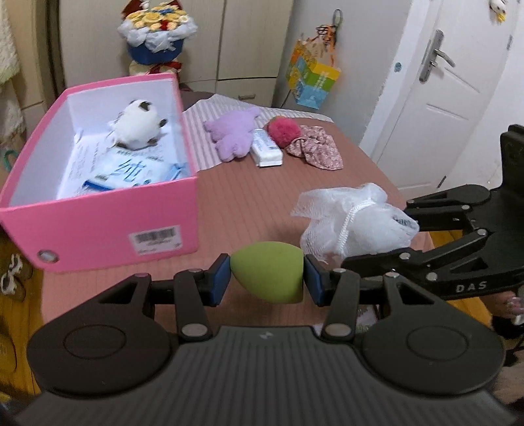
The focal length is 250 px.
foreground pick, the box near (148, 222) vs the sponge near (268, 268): The sponge.
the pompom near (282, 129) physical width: 49 millimeters.
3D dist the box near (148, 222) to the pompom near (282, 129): 273 millimeters.
